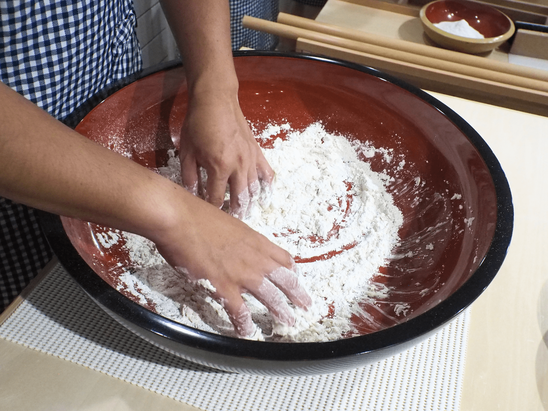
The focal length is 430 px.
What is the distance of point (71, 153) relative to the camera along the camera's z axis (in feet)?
1.27

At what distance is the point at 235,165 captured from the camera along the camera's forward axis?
65cm

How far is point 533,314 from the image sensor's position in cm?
60

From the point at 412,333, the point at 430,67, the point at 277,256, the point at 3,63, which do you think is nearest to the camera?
the point at 412,333

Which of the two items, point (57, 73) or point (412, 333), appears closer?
point (412, 333)

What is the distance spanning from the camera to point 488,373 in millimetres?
533

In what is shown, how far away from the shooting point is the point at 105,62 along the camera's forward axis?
0.76 m

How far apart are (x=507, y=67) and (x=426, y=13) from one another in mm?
431

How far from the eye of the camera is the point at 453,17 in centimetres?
138

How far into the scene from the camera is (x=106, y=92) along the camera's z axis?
0.68 metres

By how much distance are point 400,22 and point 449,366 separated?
3.91ft

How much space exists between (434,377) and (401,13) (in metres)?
1.26

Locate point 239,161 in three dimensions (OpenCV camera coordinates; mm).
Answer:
(-53, -68, 661)

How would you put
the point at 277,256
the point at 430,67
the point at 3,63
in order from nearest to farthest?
the point at 277,256 → the point at 3,63 → the point at 430,67

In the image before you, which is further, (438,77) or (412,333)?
(438,77)

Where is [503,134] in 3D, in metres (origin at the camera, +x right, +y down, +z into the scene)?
(0.48, -0.15, 0.88)

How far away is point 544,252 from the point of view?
26.8 inches

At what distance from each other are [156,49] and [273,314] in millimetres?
1488

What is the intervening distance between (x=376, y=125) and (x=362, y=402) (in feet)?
1.59

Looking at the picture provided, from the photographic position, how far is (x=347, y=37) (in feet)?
3.59

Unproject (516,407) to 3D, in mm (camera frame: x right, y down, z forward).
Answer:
(286, 238, 502)

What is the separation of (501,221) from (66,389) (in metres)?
0.55

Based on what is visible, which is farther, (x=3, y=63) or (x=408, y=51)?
(x=408, y=51)
